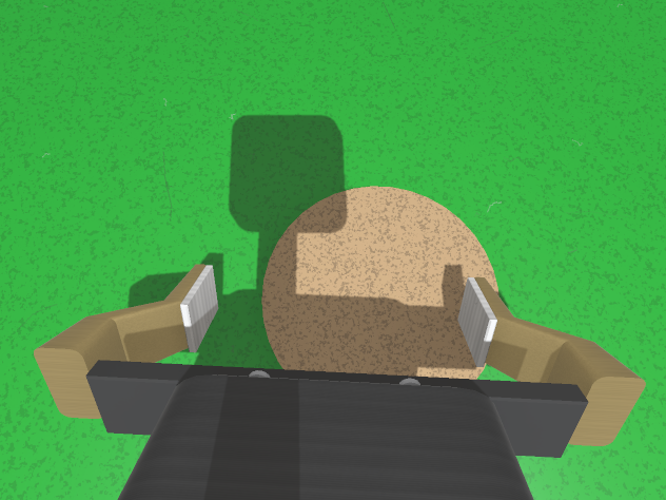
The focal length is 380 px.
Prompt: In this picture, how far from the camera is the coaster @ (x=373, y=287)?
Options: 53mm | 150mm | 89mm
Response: 150mm

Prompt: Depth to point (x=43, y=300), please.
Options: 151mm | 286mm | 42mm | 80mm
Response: 151mm

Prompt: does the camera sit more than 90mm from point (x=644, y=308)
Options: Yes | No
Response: Yes

